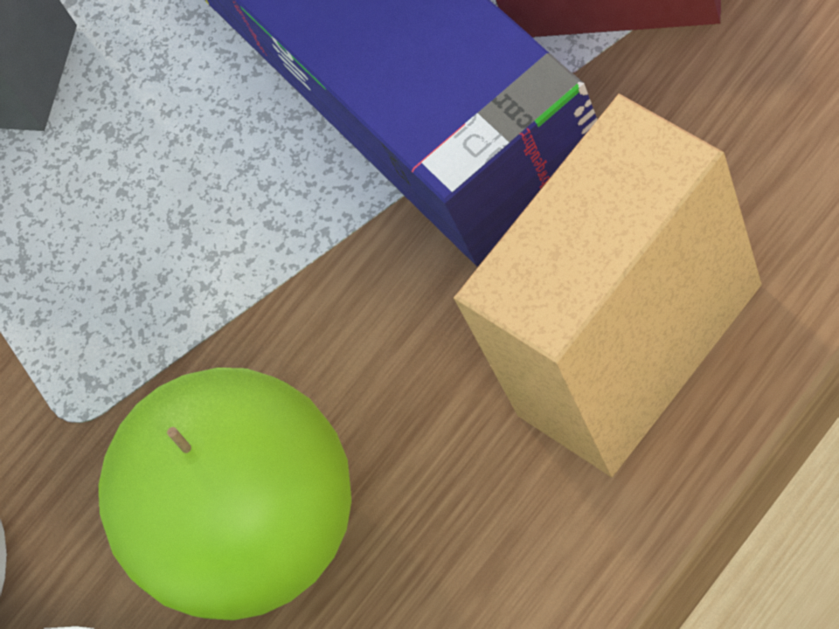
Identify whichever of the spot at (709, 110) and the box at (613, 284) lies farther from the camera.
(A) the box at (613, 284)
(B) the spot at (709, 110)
B
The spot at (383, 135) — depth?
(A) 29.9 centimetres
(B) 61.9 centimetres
B
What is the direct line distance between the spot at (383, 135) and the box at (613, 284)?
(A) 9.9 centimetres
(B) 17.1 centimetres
A
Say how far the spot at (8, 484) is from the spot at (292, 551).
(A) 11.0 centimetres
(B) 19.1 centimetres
A
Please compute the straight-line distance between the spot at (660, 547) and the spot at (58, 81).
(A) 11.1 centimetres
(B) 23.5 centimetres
B
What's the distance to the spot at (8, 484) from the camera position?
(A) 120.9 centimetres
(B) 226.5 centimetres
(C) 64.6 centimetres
C
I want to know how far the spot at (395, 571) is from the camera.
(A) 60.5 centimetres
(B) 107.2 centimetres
A
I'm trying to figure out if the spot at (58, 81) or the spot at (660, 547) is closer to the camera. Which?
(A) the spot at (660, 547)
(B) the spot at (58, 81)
A
